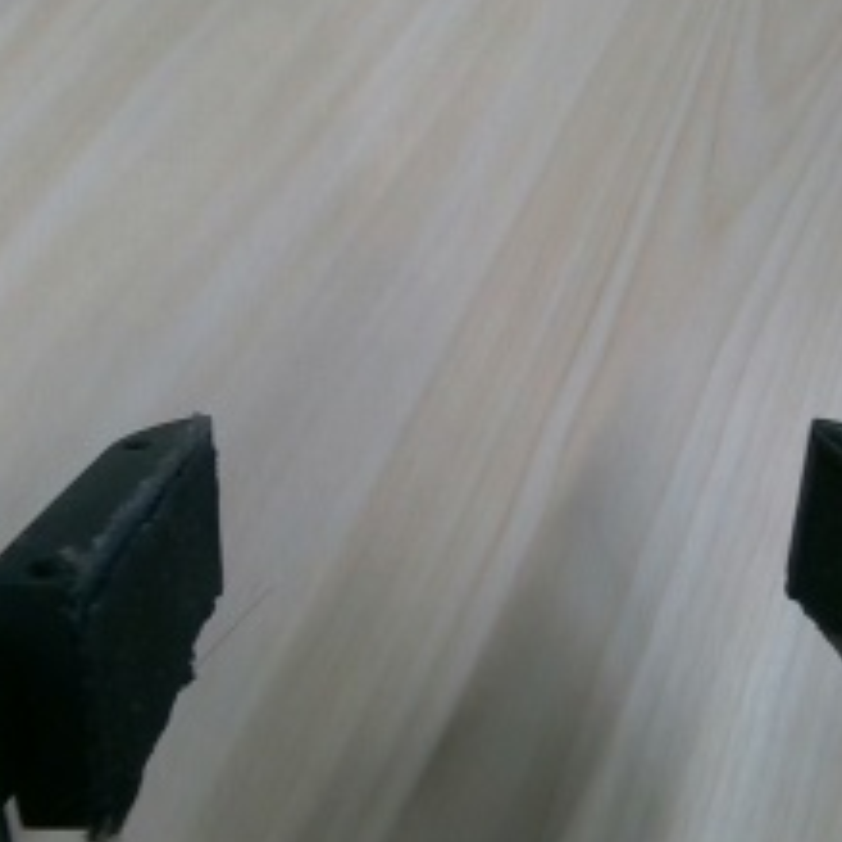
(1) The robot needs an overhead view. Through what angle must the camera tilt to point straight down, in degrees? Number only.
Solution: 23
